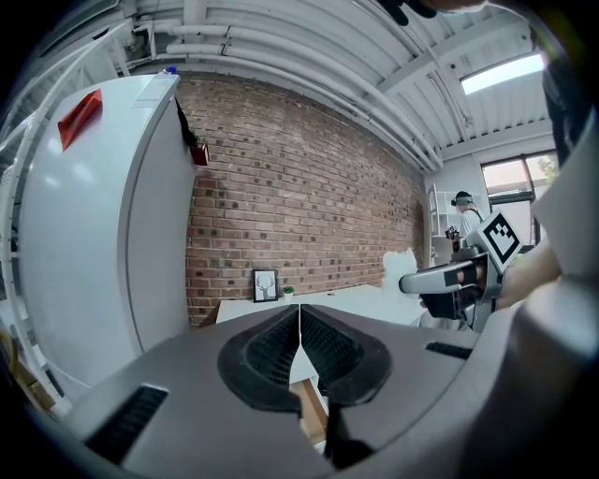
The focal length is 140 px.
Is the distance from the camera to point <302, 326> smaller than the distance from the camera to point <350, 191>? Answer in JSON.
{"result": true}
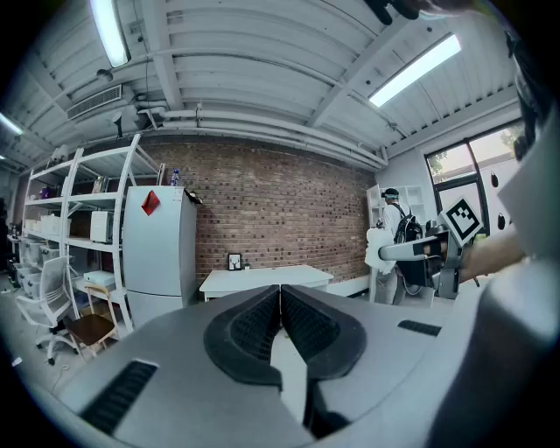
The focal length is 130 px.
Is the distance from the camera to point <310, 148> smaller than the distance from the camera to point <157, 269>? Answer in JSON.
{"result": false}
